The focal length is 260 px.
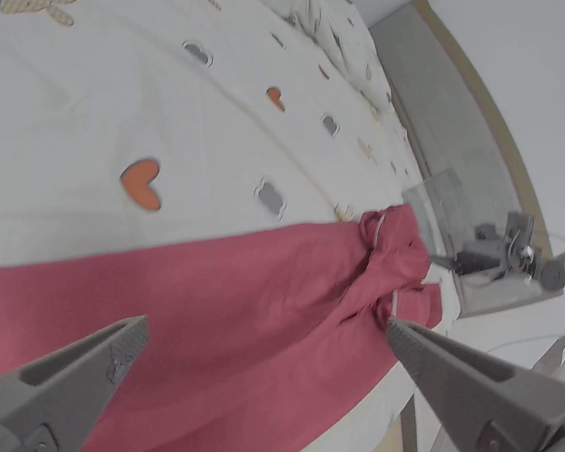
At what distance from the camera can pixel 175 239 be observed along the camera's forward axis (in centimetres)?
18.7

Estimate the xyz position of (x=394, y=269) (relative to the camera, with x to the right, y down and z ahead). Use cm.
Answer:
(16.3, 6.5, 36.2)

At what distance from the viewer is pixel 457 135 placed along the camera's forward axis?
2.992ft

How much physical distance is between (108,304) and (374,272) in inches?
11.86

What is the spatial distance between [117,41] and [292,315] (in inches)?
12.24

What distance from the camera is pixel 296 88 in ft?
1.317

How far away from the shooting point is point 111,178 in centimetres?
15.9

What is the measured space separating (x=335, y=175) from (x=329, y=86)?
0.803ft

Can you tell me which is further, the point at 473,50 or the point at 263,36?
the point at 473,50

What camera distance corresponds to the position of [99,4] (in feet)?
0.535

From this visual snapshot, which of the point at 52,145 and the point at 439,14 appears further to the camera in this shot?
the point at 439,14

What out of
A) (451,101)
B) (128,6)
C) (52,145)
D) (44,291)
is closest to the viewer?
(44,291)

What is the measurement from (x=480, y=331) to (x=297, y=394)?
98.4 cm

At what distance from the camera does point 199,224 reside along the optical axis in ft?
0.680

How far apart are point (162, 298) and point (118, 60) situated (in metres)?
0.208

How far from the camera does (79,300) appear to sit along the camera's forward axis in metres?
0.115

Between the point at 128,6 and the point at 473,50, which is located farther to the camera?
the point at 473,50

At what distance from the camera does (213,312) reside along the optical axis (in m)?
0.179

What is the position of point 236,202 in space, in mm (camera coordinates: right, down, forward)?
(-44, -22, 243)

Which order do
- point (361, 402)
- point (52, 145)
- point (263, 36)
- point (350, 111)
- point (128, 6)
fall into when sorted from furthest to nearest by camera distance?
point (350, 111) > point (263, 36) > point (361, 402) > point (128, 6) > point (52, 145)

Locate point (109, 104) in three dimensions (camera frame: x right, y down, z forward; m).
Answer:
(-0.139, -0.095, 0.164)

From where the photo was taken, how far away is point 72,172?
13.8cm

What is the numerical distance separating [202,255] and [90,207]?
84mm
